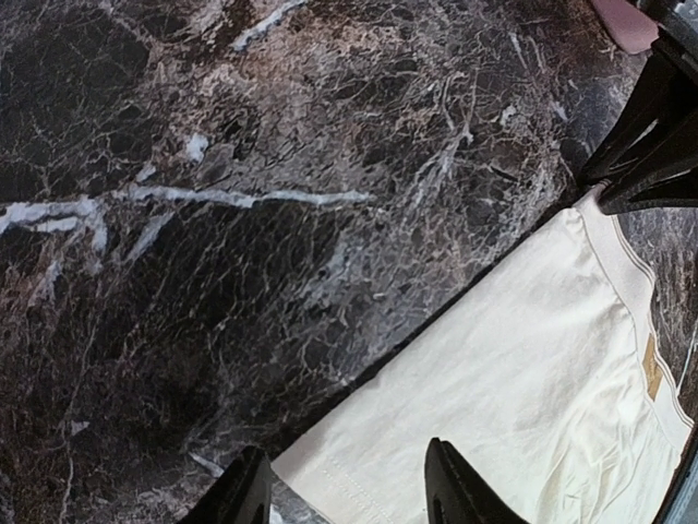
How much reach is still needed along the approach axis to get level with the garment at (541,376)? Reply in plain English.
Along where the gripper points, the separation between its tips and the garment at (541,376) is 5.5cm.
In this wrist-cam shot, is the tan label at (652,371) right of the fingers? (Y/N)
Y
6.5cm forward along the gripper axis — would that still leave it short of the tan label at (652,371)? (Y/N)
Y
The garment at (541,376) is to the right of the end effector, true? (Y/N)
Y
